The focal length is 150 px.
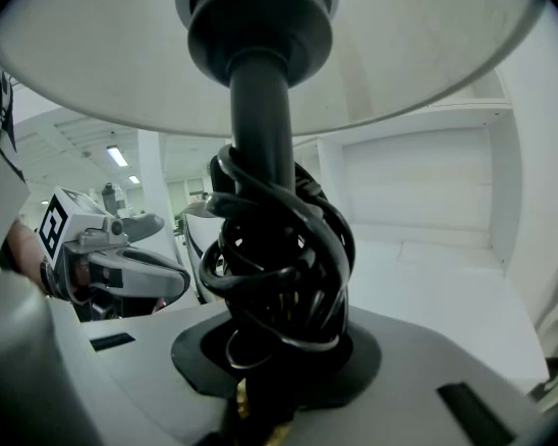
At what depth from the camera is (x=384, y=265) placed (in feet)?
1.637

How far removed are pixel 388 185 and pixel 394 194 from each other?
52 millimetres

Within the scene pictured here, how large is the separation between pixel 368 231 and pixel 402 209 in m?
0.209

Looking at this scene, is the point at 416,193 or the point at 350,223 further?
the point at 350,223

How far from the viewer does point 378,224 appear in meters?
0.708

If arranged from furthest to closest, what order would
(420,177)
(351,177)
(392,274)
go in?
(351,177) > (420,177) > (392,274)

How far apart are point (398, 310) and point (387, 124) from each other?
585 millimetres

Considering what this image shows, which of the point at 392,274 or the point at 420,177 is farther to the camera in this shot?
the point at 420,177

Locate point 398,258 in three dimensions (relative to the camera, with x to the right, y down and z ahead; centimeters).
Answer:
(46.7, 14.4, 50.9)

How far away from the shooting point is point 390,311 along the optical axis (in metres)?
0.315

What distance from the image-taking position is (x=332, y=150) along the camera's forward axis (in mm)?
630

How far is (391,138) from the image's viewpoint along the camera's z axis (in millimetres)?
546

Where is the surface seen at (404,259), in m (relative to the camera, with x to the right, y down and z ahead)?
(0.479, 0.145, 0.486)

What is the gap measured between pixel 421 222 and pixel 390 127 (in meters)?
0.436

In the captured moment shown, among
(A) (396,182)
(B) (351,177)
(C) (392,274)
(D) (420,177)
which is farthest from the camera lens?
(B) (351,177)

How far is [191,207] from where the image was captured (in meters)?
1.053

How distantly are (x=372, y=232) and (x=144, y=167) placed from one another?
1.916 metres

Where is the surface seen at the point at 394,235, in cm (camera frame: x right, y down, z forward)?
(55.7, 6.8, 64.0)

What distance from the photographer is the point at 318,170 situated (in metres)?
0.872

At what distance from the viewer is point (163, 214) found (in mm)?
1293

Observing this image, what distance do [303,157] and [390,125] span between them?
52.3cm

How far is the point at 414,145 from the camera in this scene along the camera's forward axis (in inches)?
18.91
